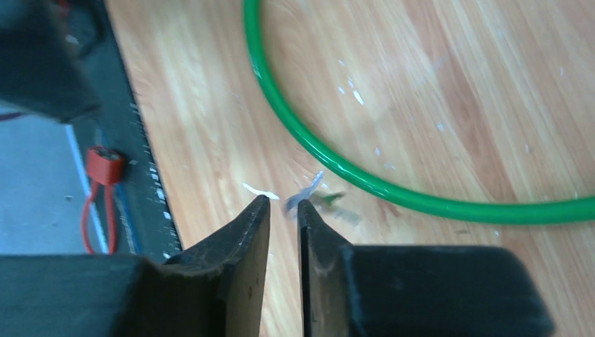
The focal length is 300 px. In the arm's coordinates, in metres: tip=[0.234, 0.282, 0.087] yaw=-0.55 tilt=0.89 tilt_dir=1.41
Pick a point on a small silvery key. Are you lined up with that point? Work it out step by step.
Small silvery key: pixel (309, 187)
Spot straight below the gripper: (332, 185)
Offset right in the picture ≈ -0.018 m
Offset up in the picture ≈ -0.003 m
Picture right, in the arm's axes = (cos(yaw), sin(yaw)) = (cos(-0.55), sin(-0.55)) = (0.853, -0.523)
Picture up, in the arm's axes = (-sin(yaw), cos(yaw)) = (0.523, 0.853)
Move = offset right × picture right + offset up × picture up = -0.018 × (0.853, -0.523) + (-0.003) × (0.523, 0.853) = (-0.017, 0.007) m
New position = tip + move = (0.234, 0.282) + (-0.017, 0.007) = (0.217, 0.289) m
Length of the move = √((-0.017)² + 0.007²) = 0.018 m
Lined up (within 0.02 m)? 0.018 < 0.02, so yes
